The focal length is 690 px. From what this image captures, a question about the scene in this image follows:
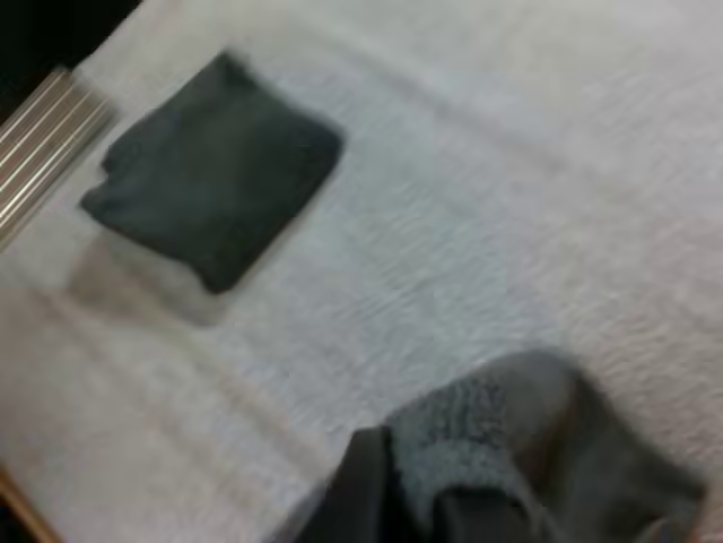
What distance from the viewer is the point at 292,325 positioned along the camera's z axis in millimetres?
443

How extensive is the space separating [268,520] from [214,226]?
0.639ft

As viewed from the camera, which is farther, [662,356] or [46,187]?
[46,187]

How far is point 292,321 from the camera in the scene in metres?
0.444

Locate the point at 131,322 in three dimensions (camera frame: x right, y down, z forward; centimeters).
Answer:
(-16.2, 2.8, 47.2)

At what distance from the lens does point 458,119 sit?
0.468 m

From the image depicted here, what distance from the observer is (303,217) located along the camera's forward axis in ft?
1.537

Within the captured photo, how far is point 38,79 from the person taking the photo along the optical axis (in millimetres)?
575

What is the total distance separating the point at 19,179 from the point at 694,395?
0.498 meters

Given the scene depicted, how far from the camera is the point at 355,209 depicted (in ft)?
1.515

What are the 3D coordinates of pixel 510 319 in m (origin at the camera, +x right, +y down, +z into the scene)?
(0.084, 0.022, 0.411)

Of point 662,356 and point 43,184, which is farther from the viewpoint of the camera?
point 43,184

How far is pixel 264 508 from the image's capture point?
405mm

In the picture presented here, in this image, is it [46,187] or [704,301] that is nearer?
[704,301]

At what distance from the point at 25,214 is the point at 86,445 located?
0.194 meters

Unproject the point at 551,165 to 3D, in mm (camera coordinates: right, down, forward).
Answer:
(116, -74, 440)

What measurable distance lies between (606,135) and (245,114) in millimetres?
251

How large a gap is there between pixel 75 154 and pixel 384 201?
10.11 inches

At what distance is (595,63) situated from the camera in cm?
45.1

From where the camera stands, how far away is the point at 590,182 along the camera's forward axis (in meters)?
0.428

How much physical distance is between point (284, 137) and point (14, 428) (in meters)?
0.268
